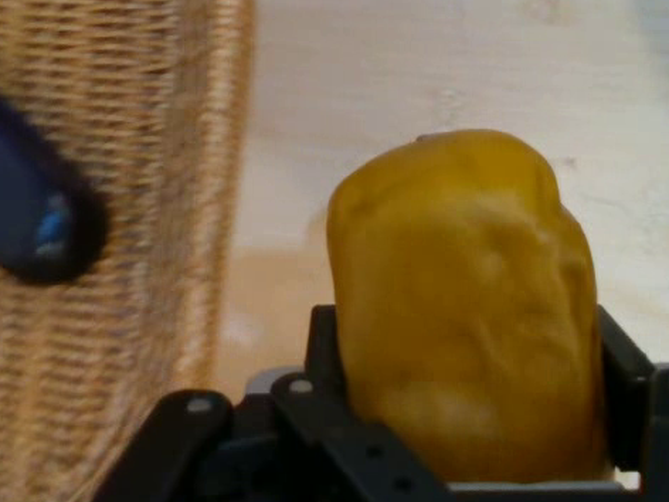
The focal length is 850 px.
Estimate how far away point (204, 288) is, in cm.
23.9
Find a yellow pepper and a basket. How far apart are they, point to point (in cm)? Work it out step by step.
Yellow pepper: at (468, 299), depth ≈ 14.6 cm
Basket: at (30, 399), depth ≈ 31.6 cm
Gap across the image ≈ 13.9 cm
Depth gap = 31.6 - 14.6 = 17.0 cm
Straight-line distance = sqrt(gap across the image^2 + depth gap^2) = sqrt(13.9^2 + 17.0^2) = 22.0 cm
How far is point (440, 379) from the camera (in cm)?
14.7
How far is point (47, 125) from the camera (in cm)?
32.6
